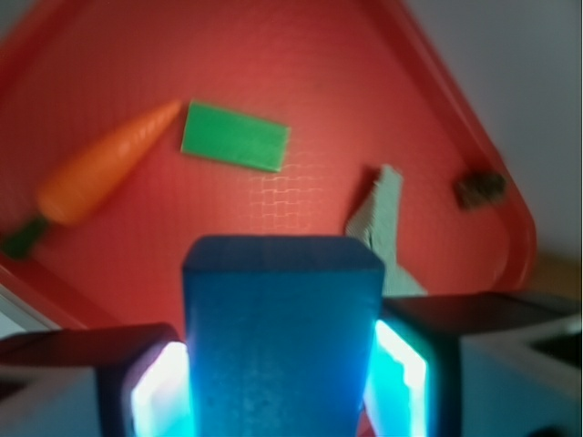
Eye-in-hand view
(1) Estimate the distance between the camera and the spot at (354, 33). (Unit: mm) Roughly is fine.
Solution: 179
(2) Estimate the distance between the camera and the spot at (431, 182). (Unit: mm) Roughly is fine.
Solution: 215
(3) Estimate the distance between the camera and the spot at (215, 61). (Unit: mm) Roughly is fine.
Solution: 164
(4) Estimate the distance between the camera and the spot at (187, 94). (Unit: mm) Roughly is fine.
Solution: 164
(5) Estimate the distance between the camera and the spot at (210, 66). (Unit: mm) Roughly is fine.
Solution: 164
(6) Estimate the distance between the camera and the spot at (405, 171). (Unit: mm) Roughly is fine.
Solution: 208
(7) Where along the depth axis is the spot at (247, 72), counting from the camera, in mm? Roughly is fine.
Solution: 170
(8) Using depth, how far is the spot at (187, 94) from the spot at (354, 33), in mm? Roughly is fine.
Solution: 109
